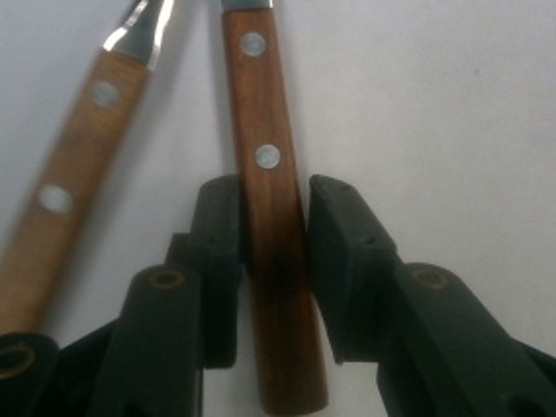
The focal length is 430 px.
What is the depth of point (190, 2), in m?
0.116
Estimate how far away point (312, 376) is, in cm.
8.7
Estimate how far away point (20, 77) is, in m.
0.113
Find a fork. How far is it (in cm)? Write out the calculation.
Pixel: (77, 173)
Edge pixels: (55, 143), (107, 168)
Span in the image = √((107 − 55)² + (168 − 143)²) = 58 px
Actual span ≈ 1.4 cm
Depth = focal length × actual span / span in the image = 430 × 1.4 / 58 = 10.4 cm
